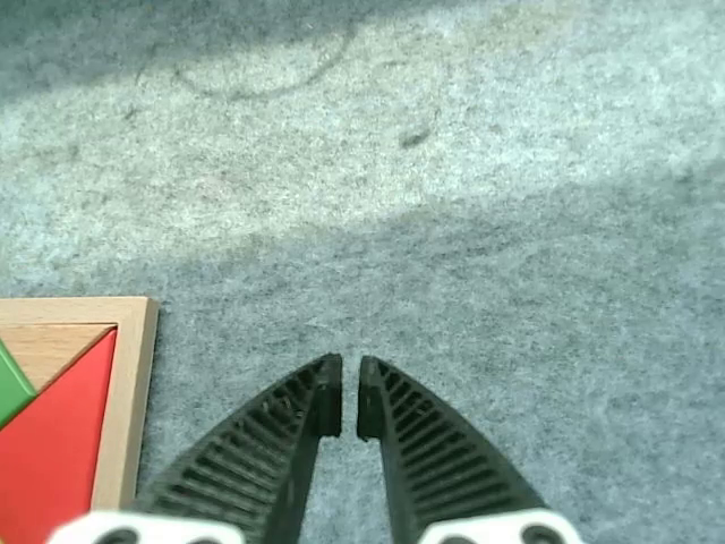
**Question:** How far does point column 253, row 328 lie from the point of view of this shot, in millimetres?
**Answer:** 184mm

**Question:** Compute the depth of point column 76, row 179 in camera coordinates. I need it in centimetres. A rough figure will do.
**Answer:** 21cm

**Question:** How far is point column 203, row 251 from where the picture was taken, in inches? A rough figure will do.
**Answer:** 8in

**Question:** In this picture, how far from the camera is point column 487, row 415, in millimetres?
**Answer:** 169mm

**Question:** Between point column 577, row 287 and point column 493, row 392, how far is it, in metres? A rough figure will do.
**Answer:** 0.05m

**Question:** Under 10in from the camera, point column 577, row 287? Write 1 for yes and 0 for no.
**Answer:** 1

